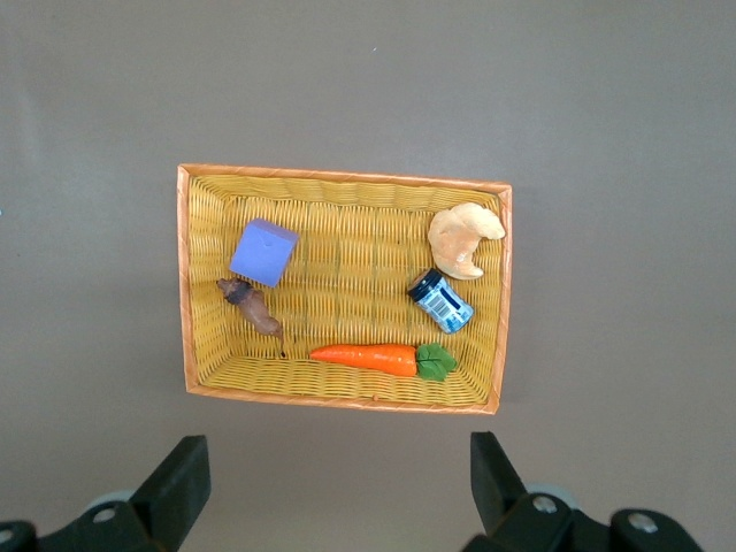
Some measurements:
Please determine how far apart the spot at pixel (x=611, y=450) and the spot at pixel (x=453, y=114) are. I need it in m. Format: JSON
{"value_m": 0.505}
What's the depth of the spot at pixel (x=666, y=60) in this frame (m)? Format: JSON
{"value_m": 0.548}
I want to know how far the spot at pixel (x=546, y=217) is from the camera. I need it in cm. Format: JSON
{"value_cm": 57.6}
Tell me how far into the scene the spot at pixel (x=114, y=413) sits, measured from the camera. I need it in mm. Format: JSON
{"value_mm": 622}
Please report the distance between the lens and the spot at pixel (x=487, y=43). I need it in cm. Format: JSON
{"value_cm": 55.1}
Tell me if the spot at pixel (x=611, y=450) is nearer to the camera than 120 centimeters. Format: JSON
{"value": true}
